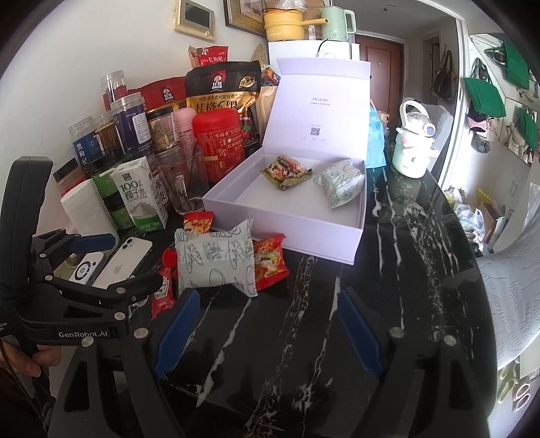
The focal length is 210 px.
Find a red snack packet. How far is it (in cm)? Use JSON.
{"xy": [270, 270], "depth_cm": 23.0}
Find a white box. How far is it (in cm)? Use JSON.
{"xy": [319, 116], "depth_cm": 38.6}
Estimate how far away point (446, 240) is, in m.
0.264
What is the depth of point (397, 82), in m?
2.446
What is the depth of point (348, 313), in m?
0.094
